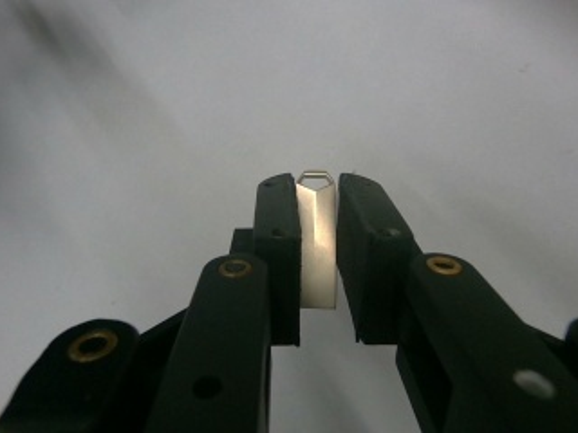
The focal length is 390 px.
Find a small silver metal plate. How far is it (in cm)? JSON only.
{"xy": [316, 199], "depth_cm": 9.4}
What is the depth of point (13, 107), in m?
0.21
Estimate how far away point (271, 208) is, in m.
0.09
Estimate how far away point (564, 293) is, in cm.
12.1
